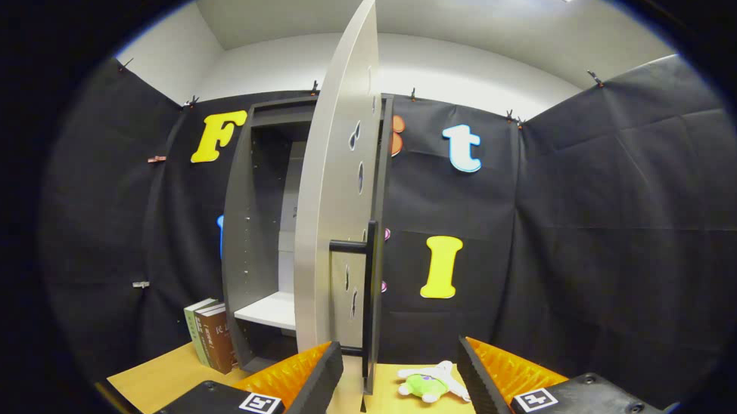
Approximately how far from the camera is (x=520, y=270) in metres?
0.880

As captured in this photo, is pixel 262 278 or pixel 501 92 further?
pixel 501 92

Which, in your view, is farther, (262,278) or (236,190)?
(262,278)

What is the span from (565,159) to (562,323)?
73.7 cm

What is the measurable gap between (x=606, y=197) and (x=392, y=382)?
0.988 metres

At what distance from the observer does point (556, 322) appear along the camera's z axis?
2.073ft

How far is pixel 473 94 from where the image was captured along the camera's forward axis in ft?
3.530

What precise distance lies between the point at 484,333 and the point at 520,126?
1.178 m

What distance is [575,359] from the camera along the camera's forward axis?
463mm

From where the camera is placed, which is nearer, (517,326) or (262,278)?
(262,278)

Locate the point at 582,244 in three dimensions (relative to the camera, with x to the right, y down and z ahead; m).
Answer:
(0.730, 0.120, 0.612)

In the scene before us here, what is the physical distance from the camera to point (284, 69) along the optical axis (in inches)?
43.66

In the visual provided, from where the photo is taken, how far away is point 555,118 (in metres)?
0.790

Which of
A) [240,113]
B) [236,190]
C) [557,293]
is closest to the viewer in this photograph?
[236,190]

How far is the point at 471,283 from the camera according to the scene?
92.2 centimetres

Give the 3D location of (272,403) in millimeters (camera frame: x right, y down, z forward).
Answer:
(-41, 82, 59)

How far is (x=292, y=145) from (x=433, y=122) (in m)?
0.598

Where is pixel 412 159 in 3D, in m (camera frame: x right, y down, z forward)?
(0.171, -0.223, 0.982)

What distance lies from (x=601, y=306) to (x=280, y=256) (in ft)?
3.603

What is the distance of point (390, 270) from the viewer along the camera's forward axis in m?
0.919

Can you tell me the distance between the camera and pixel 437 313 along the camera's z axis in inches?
35.51

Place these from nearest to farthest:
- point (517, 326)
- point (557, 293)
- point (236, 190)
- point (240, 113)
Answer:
point (236, 190) < point (557, 293) < point (517, 326) < point (240, 113)

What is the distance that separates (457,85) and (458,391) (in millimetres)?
1478
